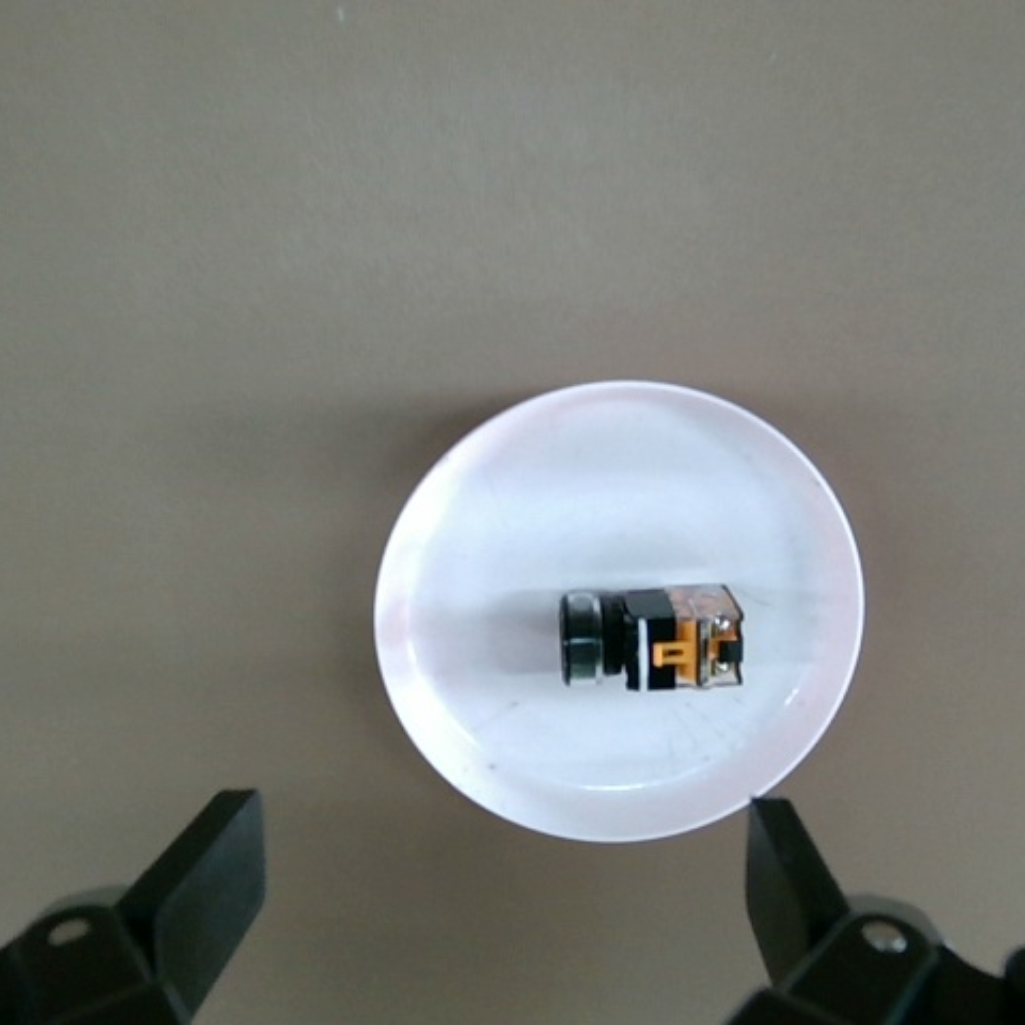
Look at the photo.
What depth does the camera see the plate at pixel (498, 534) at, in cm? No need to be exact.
32 cm.
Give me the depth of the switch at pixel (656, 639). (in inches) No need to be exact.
12 in.
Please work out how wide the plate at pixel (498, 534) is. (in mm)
184 mm.
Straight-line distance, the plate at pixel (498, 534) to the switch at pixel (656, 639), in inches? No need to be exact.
3 in.
